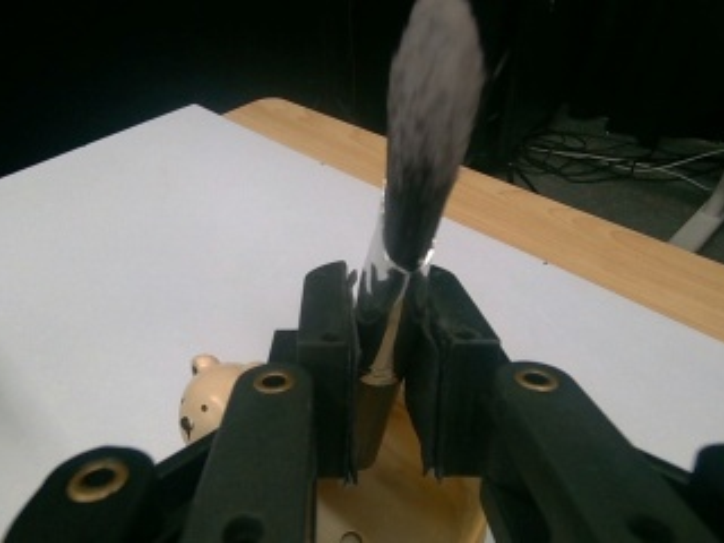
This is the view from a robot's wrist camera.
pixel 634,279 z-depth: 33.2 cm
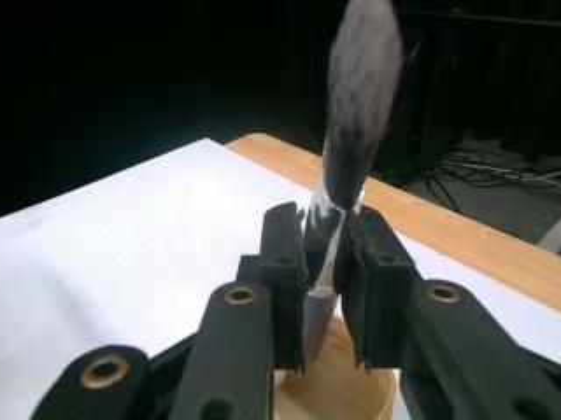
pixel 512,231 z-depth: 141.2 cm
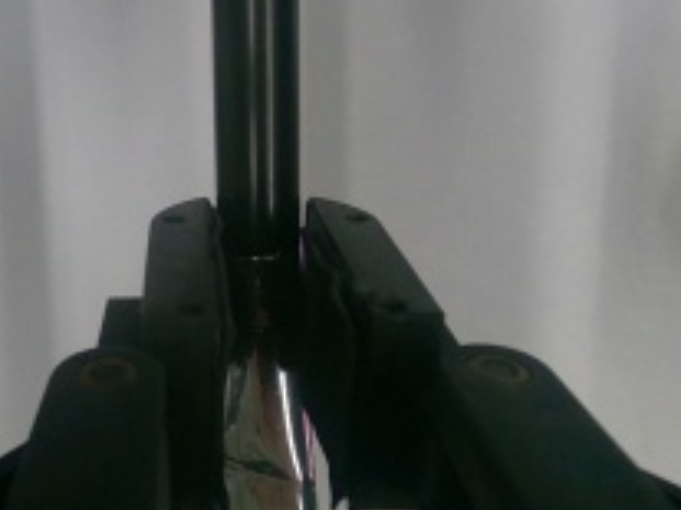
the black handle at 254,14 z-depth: 7.6 cm
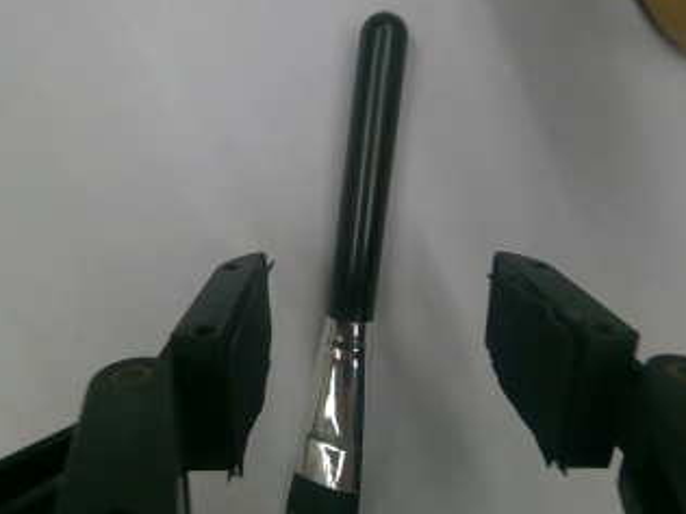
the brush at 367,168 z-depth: 11.4 cm
